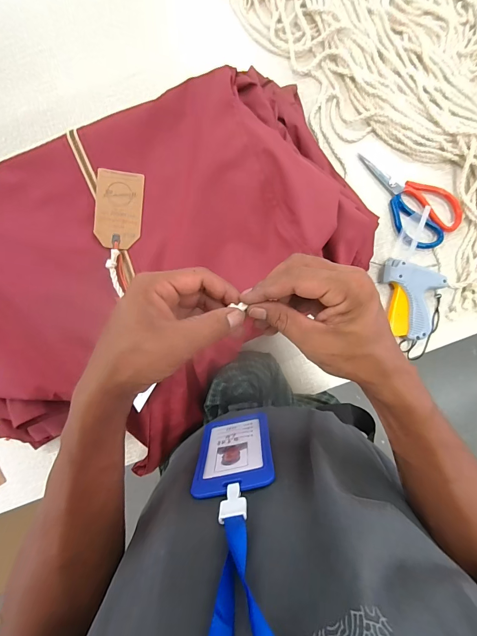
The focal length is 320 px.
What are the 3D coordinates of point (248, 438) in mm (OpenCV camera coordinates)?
(10, 119, 313)

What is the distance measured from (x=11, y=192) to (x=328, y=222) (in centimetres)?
40.6

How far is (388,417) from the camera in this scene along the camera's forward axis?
0.258 m

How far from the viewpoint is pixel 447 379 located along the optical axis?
127.3 centimetres

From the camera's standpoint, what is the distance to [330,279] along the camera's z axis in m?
0.222

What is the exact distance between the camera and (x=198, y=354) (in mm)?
401

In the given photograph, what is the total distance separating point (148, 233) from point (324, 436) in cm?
32.6

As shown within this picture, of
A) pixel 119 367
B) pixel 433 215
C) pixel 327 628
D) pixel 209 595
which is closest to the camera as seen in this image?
pixel 327 628

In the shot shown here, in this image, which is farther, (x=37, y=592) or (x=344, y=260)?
(x=344, y=260)

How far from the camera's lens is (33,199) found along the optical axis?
0.419m

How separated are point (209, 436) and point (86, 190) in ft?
1.136

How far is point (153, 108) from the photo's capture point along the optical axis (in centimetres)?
41.8

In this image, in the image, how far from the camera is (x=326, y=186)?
1.285 feet

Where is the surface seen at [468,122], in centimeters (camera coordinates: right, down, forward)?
(35.9, -30.5, 49.6)

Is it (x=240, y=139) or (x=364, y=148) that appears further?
(x=364, y=148)

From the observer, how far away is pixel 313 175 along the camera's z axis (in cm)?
38.7

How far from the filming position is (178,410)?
0.420 metres

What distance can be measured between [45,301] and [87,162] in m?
0.188

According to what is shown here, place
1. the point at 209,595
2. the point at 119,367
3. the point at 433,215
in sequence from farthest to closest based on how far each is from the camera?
the point at 433,215
the point at 119,367
the point at 209,595

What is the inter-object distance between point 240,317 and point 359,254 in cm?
29.6

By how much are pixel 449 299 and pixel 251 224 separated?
342mm

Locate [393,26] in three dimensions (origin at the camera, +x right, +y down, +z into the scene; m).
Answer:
(0.254, -0.474, 0.524)

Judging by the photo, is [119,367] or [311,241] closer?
[119,367]
